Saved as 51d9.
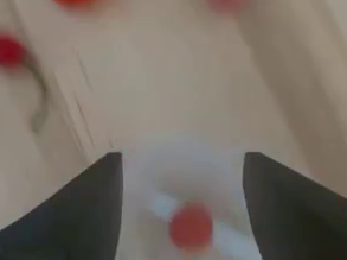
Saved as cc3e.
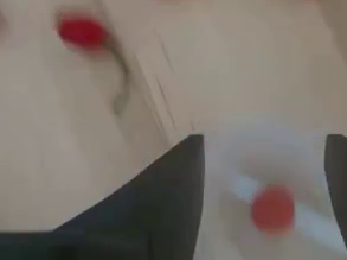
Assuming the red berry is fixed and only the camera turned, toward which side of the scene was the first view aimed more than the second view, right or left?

right

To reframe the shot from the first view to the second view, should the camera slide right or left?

left

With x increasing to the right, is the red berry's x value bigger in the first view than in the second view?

no

